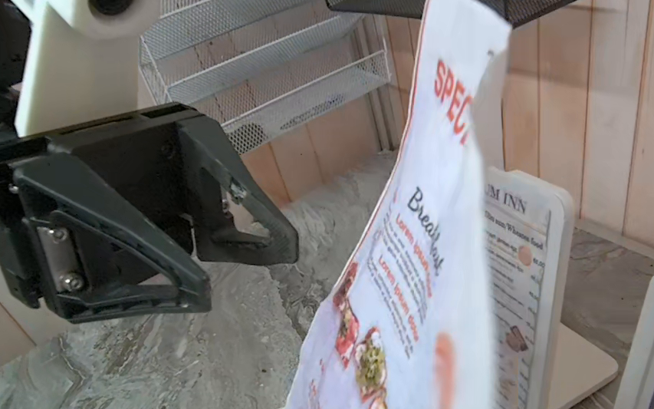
The spot at (256,392) sits 559 millimetres from the camera.
The camera is separated from the spot at (353,24) by 821 millimetres.
The spot at (402,278) sits 137 millimetres from the camera.
The segment joining the spot at (296,11) and the spot at (402,278) has a length of 714 millimetres.
